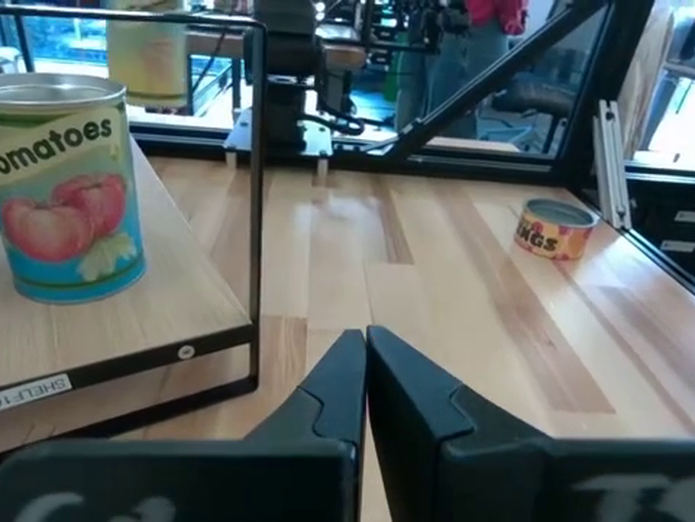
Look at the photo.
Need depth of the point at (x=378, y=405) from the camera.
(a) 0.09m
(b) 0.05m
a
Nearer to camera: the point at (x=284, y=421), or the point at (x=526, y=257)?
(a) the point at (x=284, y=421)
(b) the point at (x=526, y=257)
a
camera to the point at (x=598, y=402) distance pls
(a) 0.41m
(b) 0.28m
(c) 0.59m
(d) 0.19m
b
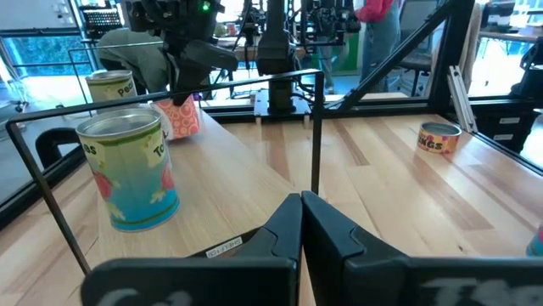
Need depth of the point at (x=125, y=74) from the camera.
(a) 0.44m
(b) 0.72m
a
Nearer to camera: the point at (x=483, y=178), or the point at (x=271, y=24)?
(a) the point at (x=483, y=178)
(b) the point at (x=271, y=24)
a
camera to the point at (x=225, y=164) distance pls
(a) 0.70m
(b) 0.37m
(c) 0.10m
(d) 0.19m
b
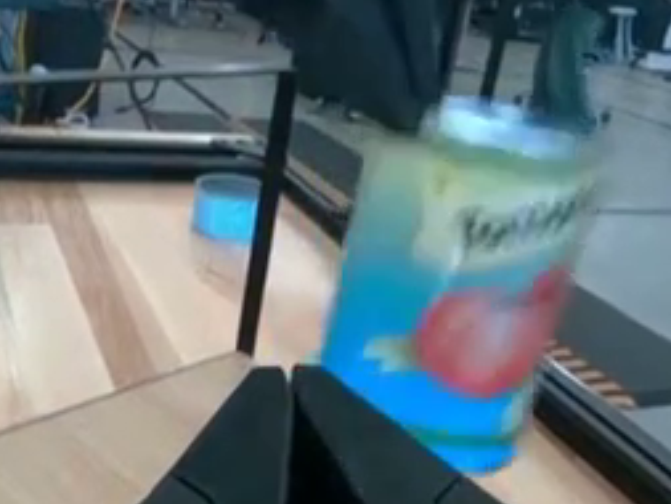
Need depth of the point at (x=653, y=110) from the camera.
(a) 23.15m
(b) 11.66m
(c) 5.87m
c
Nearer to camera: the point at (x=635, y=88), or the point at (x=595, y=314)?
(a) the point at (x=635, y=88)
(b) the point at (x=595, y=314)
b
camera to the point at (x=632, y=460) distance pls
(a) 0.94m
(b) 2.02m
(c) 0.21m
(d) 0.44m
d
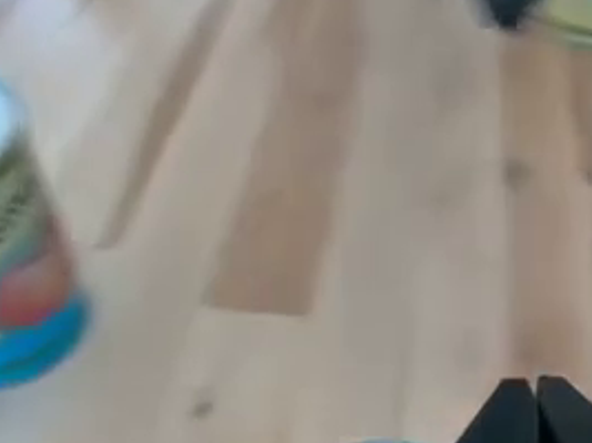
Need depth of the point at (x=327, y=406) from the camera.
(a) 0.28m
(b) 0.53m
a
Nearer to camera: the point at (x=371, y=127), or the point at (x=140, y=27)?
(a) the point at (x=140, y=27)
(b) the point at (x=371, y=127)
b
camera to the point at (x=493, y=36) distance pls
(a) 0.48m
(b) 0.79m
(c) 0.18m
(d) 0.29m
a
